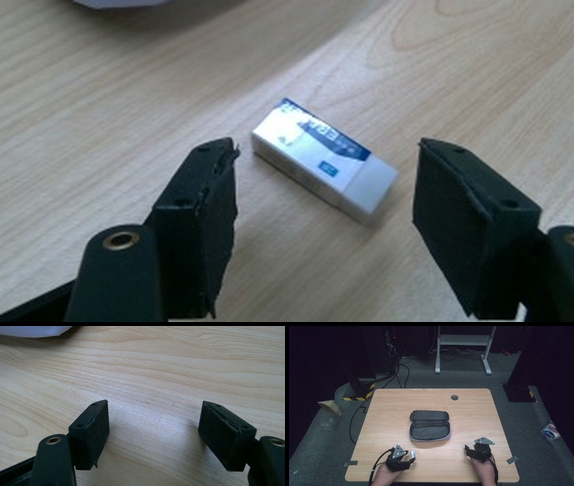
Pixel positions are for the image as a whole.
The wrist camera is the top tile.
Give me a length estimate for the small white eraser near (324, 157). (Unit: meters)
0.04 m, roughly.
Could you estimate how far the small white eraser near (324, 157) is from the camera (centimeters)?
Roughly 12 cm from the viewpoint.
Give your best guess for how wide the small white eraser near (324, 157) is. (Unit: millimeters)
It measures about 19 mm.
